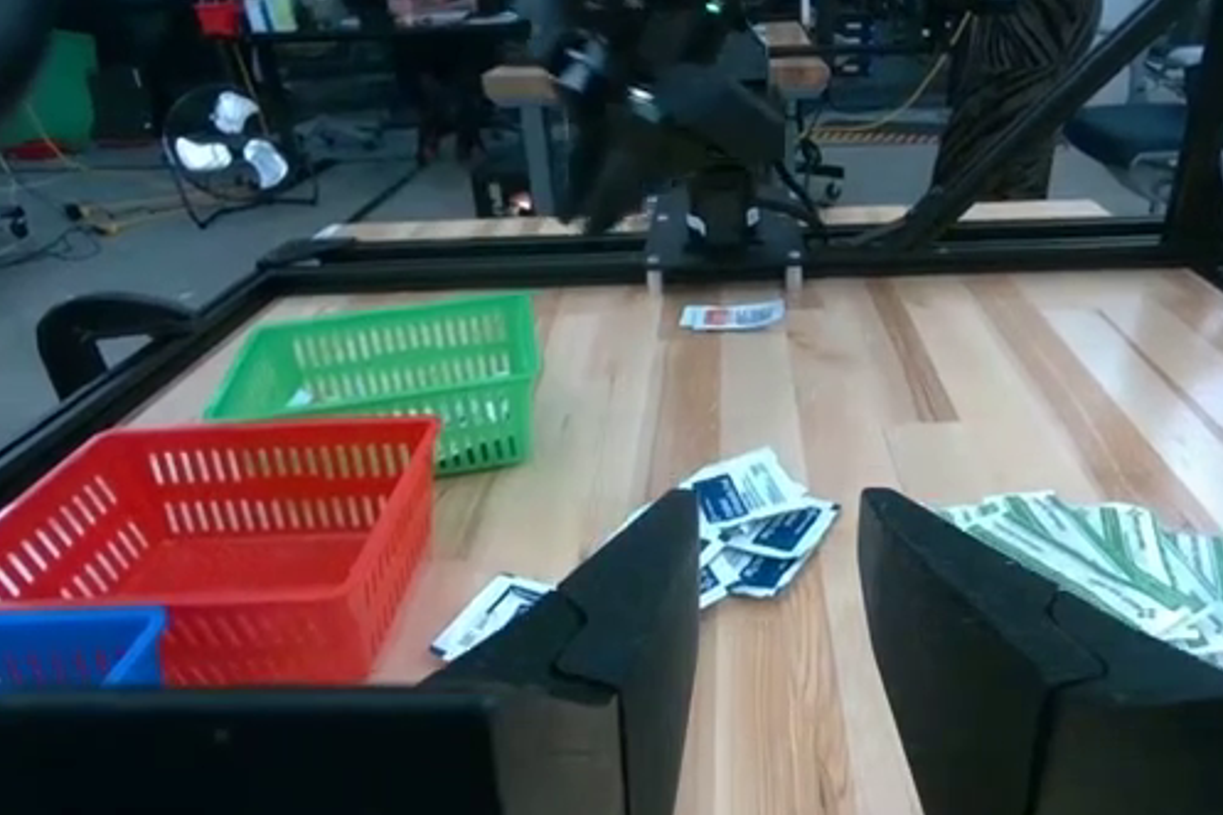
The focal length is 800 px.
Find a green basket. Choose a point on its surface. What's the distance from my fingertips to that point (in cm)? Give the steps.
Where the fingertips would meet: at (785, 531), depth ≈ 11.0 cm
Green basket: at (429, 358), depth ≈ 47.5 cm
Forward = object depth − fingertip depth = 47.5 − 11.0 = 36.5 cm
Right of the fingertips ≈ -17.8 cm
Down from the fingertips ≈ -3.9 cm
Total distance = √(forward² + right² + down²) = √(36.5² + (-17.8)² + (-3.9)²) = 40.8 cm
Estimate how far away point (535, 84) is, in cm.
173.6
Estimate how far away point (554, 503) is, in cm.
38.8
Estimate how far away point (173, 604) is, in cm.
25.8
